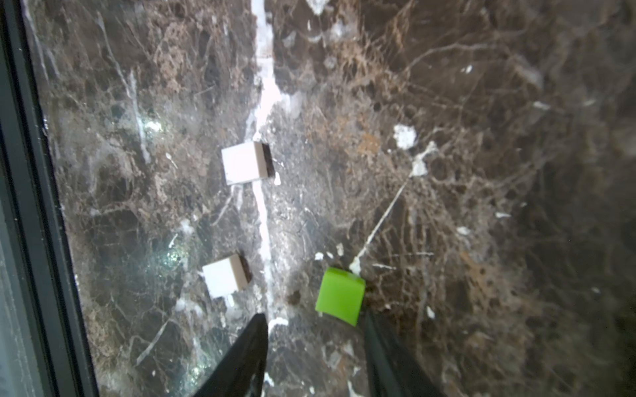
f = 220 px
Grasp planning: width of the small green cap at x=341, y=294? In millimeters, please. About 18 millimeters across.
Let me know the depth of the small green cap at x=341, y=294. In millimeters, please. The small green cap at x=341, y=294 sits about 95 millimeters away.
